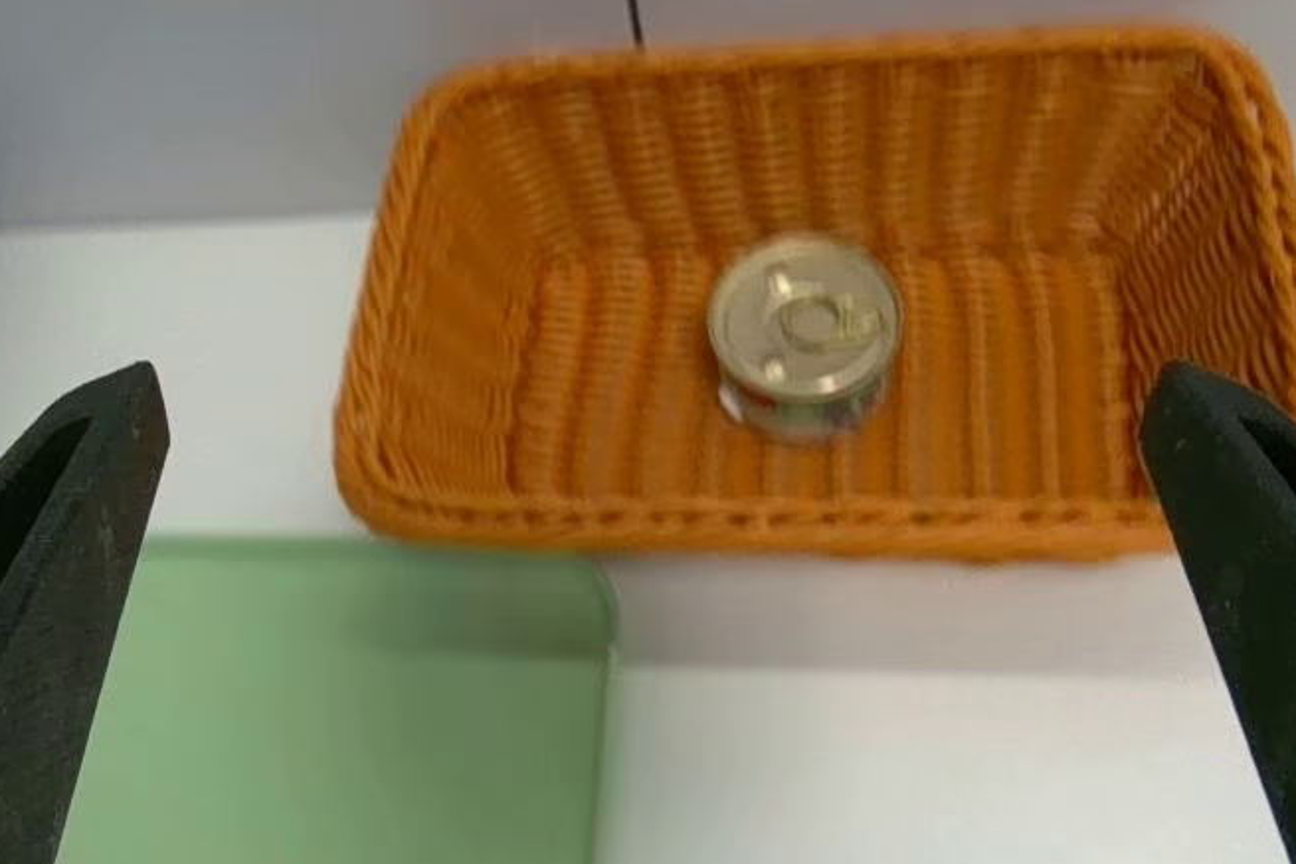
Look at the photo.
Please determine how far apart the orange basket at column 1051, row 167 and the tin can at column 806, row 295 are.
4.1 in.
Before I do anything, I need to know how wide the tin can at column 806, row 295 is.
2.5 in.
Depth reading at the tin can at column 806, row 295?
17.8 in.
